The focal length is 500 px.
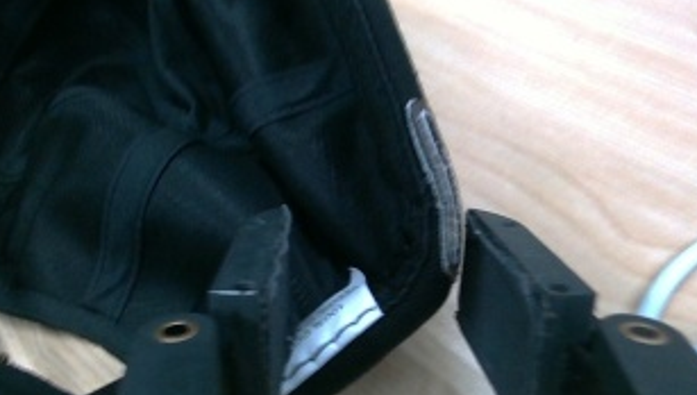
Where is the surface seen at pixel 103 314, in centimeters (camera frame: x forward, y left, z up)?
(14.9, 7.6, -3.6)

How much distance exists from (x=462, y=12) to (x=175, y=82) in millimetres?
132

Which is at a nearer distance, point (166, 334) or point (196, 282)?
point (166, 334)

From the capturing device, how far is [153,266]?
148 mm

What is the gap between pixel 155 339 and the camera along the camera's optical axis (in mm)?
65

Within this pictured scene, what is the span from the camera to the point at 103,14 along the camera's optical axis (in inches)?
7.98

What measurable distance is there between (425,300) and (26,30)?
19.5 cm

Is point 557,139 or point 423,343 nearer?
point 423,343

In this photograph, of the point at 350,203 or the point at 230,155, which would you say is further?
the point at 230,155

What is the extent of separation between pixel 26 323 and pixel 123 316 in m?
0.041

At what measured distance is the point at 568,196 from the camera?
0.547ft

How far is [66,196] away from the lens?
16.6 centimetres

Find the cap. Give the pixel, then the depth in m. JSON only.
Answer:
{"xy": [137, 150], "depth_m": 0.160}

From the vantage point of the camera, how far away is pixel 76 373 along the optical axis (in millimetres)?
143

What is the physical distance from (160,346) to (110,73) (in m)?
0.169

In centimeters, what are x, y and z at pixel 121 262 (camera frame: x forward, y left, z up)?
(15.3, 7.2, -2.1)

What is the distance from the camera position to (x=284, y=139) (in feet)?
0.464

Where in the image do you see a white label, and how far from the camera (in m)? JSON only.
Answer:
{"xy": [332, 325], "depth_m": 0.097}

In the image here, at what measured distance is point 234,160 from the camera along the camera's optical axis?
160 millimetres
